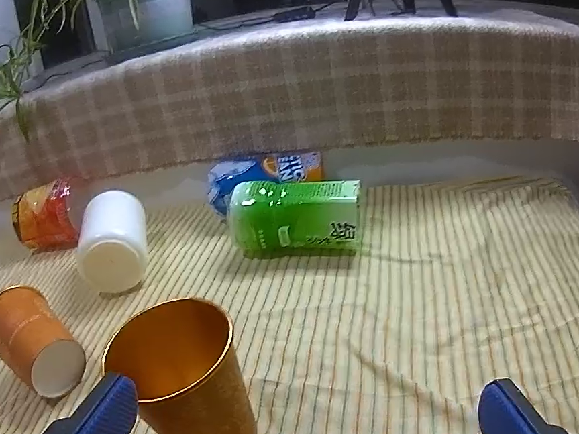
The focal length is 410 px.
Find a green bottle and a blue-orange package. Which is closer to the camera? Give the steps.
Green bottle: pixel (273, 217), depth ≈ 36.7 cm
Blue-orange package: pixel (276, 166), depth ≈ 42.7 cm
Depths: 36.7 < 42.7
Answer: green bottle
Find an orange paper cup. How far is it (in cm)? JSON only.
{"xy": [23, 333], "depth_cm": 25.7}
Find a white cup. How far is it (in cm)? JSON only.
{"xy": [113, 245], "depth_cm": 34.9}
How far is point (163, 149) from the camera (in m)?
0.462
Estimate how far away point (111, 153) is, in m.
0.467
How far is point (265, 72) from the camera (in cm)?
40.2
